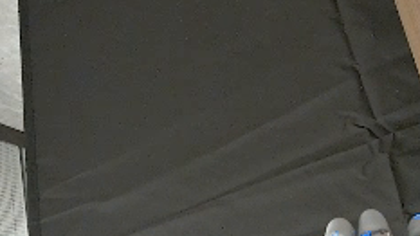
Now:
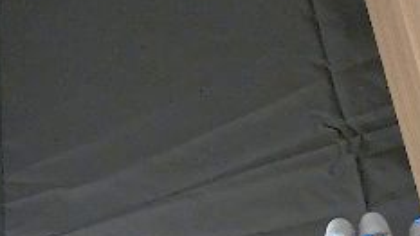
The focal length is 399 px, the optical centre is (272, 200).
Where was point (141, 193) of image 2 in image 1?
[172, 203]
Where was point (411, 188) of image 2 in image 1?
out of view
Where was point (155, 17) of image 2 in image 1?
[181, 29]
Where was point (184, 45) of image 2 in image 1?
[210, 55]
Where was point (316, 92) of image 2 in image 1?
[344, 93]
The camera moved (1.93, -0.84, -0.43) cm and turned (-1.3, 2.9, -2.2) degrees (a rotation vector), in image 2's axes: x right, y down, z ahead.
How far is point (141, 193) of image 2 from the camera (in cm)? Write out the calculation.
Same point in image 1: (172, 203)
Lens distortion: small
Without the rotation = (172, 203) rotated by (1.3, -2.9, 2.2) degrees = (150, 190)
Shift in x = 150 - 141 = 9 px, too small to triangulate
Depth by eye ≈ 76.0 cm
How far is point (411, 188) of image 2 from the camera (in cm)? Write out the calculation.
Same point in image 1: out of view, so can't triangulate
Depth by eye ≈ 58.7 cm
